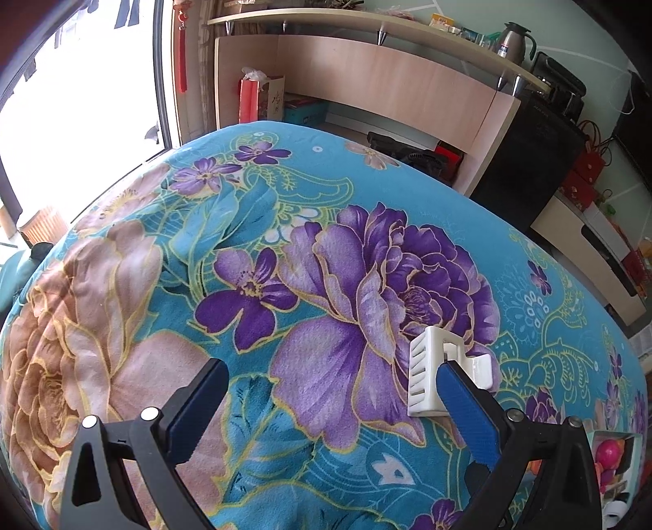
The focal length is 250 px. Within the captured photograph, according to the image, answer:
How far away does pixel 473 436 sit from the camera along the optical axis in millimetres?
67

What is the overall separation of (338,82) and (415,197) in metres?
1.238

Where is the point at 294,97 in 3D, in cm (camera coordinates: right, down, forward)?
(-20.7, -109.2, 112.1)

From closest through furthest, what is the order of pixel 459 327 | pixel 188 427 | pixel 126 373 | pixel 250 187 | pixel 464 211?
pixel 188 427 < pixel 126 373 < pixel 459 327 < pixel 250 187 < pixel 464 211

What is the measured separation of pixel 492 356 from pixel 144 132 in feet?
6.523

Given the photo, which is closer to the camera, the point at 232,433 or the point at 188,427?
the point at 188,427

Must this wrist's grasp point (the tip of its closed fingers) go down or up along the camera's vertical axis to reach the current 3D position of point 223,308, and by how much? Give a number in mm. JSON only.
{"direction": "up", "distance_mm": 21}

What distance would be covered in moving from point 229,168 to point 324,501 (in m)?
0.298

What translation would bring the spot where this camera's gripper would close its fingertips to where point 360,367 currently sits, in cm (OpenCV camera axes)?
(1.9, 1.4, 1.7)

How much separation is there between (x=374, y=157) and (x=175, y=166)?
250mm

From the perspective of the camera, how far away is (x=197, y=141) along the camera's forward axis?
0.879 ft

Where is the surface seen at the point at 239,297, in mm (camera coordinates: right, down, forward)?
(-59, 6, 156)

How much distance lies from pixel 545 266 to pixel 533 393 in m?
0.179

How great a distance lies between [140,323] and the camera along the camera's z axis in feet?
0.425

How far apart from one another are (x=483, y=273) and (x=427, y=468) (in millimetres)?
180

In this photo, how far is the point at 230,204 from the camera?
202 millimetres

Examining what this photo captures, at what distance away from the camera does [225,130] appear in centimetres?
29.5

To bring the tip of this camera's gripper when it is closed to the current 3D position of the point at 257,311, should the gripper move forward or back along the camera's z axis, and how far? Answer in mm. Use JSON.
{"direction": "forward", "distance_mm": 24}

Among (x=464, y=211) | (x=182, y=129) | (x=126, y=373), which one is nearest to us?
(x=126, y=373)

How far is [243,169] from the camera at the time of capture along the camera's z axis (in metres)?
0.236

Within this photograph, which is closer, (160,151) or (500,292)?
(500,292)

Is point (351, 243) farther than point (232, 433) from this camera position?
Yes

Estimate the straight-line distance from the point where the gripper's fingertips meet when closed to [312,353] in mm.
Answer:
22

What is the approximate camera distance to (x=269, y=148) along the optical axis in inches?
10.60

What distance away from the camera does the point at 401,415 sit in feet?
0.443

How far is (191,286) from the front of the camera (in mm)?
150

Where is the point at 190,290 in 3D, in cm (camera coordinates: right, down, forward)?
(-9.4, 0.2, 14.9)
